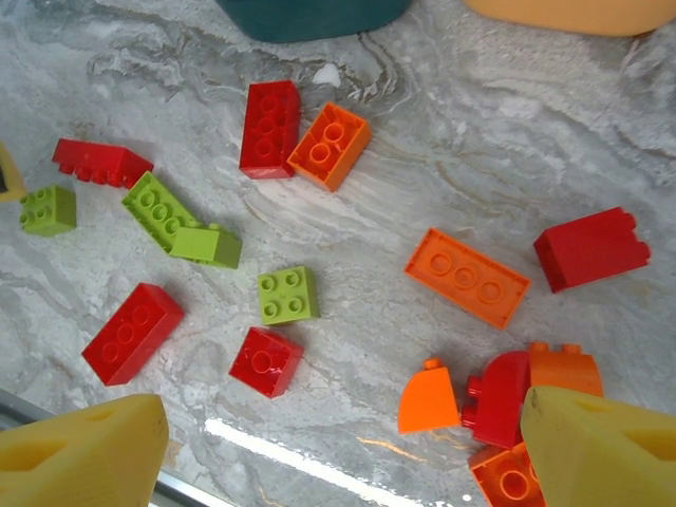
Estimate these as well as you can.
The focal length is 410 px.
Query: Keeping the orange brick near 445,264 where it is, which way must the small red plastic brick near 149,316 be moved to reach it, right or left?
Options: left | right
Result: right
Query: Across the image, toward the small red plastic brick near 149,316, which way does the glossy red brick near 273,102 need to go? Left or right?
Options: right | left
Result: left
Query: In the photo, compared with the glossy red brick near 273,102, is the small red plastic brick near 149,316 down or up?
Options: up | down
Result: down
Query: Does the small red plastic brick near 149,316 have a width larger than 6.8cm?
Options: Yes | No
Result: No
Query: Is the 7cm finger gap wide enough to fit the orange brick near 445,264?
Options: Yes | No
Result: Yes
Query: Considering the gripper fingers open to 6.1cm, is the glossy red brick near 273,102 narrow enough to fit between them?
Options: No | Yes
Result: Yes
Query: in the photo, does the orange brick near 445,264 have to go down or up to get to the glossy red brick near 273,102?
Options: down | up
Result: up
